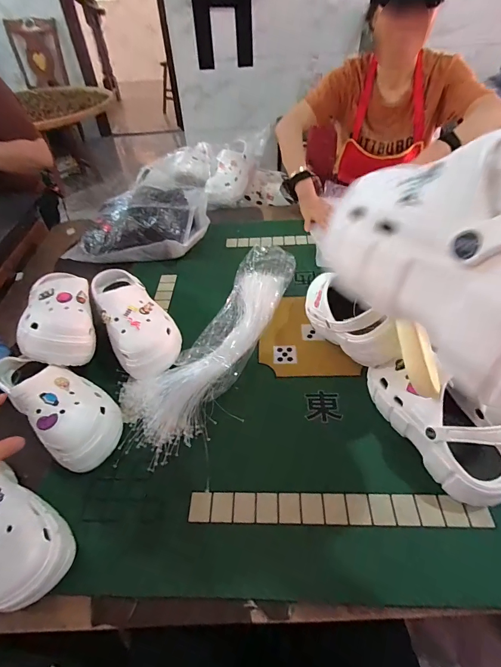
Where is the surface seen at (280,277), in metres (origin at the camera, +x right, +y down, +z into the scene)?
(0.067, -0.124, 0.783)

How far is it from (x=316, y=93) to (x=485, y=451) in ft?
3.209

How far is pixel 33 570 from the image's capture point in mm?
396

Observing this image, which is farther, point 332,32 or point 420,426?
point 332,32

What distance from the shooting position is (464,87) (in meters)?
0.890

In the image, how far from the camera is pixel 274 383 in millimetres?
626

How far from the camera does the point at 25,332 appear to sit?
0.557 metres

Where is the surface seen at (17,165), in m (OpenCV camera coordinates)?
(-0.684, -0.495, 1.034)

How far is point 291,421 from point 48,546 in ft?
1.175

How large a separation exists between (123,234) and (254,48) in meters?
2.008

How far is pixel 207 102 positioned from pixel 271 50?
0.492 meters

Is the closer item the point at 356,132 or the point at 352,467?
the point at 352,467

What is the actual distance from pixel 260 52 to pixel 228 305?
223.1cm

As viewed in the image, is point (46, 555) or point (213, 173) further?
point (213, 173)

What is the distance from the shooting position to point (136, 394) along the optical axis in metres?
0.590

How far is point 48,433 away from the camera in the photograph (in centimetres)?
50.5

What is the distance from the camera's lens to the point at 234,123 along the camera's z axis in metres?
2.475

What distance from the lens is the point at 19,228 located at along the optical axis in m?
0.899

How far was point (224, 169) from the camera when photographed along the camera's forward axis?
3.495ft

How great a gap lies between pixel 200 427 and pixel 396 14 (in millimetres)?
988

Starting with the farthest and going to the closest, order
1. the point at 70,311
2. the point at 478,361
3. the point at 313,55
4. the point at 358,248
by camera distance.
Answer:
the point at 313,55
the point at 70,311
the point at 358,248
the point at 478,361

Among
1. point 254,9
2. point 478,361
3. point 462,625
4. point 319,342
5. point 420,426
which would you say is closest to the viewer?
point 478,361

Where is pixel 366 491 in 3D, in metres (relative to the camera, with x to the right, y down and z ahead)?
(0.162, 0.221, 0.491)
